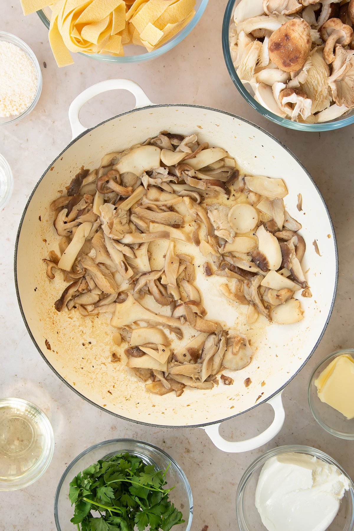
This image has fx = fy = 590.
The pan handle at column 100, row 90 is at a depth of 546 mm.
From the lens, the white enamel pan at column 94, row 337 is about 622 mm away.
The white enamel pan at column 94, row 337 is approximately 316 mm in width.
The 3D distance between the dark rim of pan at column 56, row 159 and the pan handle at column 100, row 90 comes to 76 mm.
The width across the dark rim of pan at column 56, row 159 works out to 305 mm.
